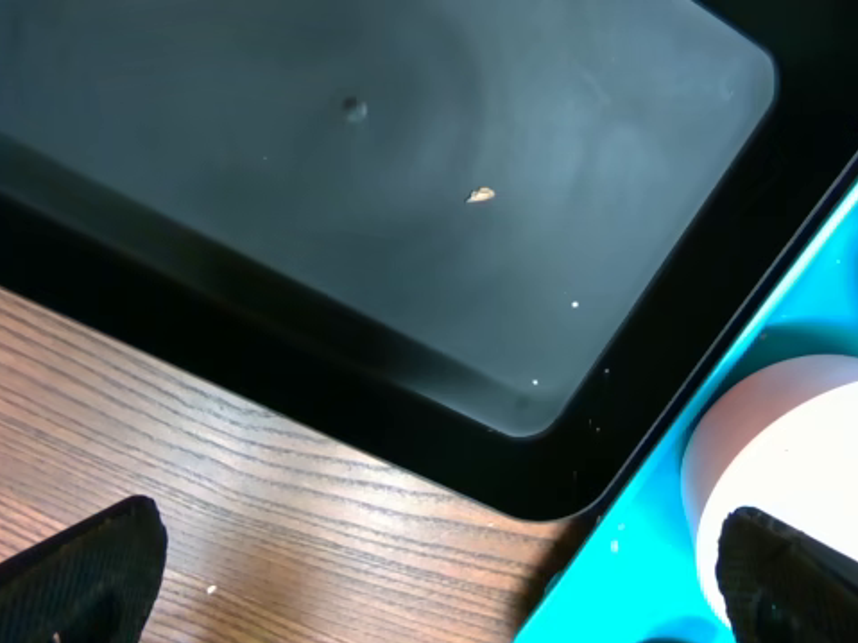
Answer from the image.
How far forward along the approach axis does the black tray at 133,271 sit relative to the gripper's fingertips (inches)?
4.8 in
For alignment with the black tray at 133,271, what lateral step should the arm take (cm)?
11.0 cm left
